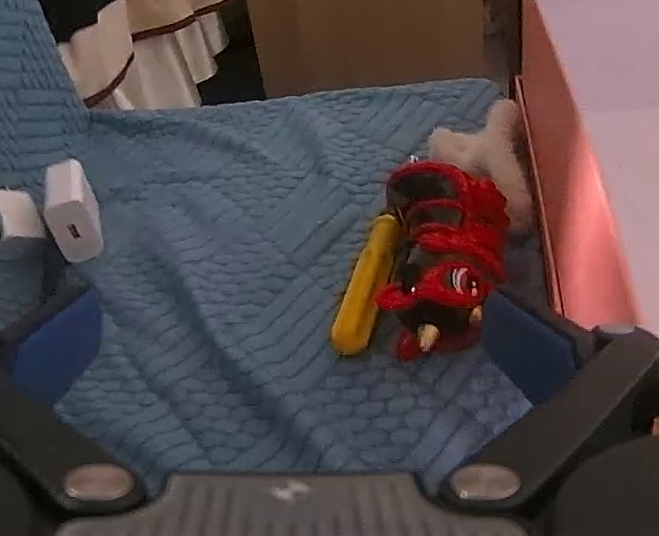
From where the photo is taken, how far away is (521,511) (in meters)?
0.061

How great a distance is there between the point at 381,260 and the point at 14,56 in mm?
333

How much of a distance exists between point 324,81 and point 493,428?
0.975m

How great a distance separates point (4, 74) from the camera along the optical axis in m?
0.451

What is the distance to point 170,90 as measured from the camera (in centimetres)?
87.7

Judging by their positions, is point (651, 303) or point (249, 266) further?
point (249, 266)

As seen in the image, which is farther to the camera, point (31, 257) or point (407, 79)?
point (407, 79)

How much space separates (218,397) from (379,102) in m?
0.288

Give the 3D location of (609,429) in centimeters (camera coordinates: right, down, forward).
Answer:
(3.4, 2.1, 7.4)

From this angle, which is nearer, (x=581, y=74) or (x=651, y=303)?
(x=651, y=303)

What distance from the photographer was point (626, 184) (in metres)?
0.416

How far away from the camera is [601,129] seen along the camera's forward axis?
46.3cm

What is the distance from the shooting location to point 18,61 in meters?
0.466

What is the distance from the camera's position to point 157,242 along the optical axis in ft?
1.429

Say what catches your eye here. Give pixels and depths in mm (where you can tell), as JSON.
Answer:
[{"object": "red toy", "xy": [448, 271], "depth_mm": 317}, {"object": "yellow screwdriver", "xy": [361, 288]}, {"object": "small plush", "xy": [488, 142], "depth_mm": 402}]

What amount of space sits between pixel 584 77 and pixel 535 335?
0.412m

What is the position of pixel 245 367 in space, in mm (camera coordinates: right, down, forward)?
(-44, 54, 347)

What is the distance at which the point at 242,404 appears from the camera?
13.51 inches
